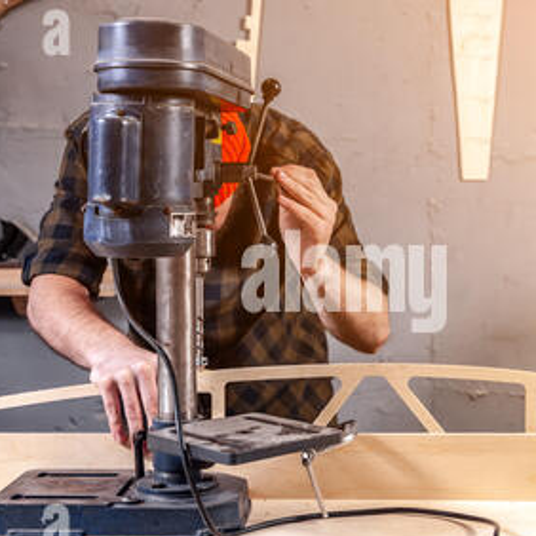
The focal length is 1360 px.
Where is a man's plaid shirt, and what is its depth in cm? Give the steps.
Pixel: (225, 274)
Endpoints: (61, 179), (327, 346)
Size in pixels = √((327 - 61)² + (346 - 179)²) = 314 px
True size ≈ 48.8 cm
Depth = focal length × true size / size in pixels = 1360 × 48.8 / 314 = 211.4 cm
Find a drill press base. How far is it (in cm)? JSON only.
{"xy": [109, 510], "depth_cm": 148.8}
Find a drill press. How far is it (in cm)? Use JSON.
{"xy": [179, 236], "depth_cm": 144.7}
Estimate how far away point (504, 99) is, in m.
2.513
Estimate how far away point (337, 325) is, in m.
2.262
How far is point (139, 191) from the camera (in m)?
1.423
